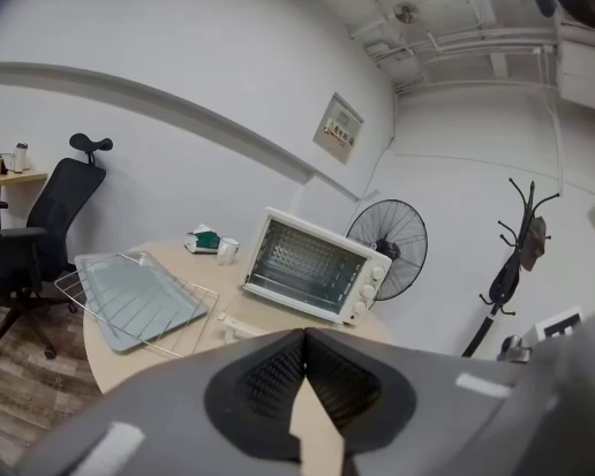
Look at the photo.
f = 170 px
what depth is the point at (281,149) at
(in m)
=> 1.289 meters, roughly.
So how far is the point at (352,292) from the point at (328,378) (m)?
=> Around 0.471 meters.
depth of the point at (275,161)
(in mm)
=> The depth is 1402 millimeters.
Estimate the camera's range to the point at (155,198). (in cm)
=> About 103.9 centimeters.
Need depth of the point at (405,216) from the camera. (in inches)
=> 45.6 inches from the camera.
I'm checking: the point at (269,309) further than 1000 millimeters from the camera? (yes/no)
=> No
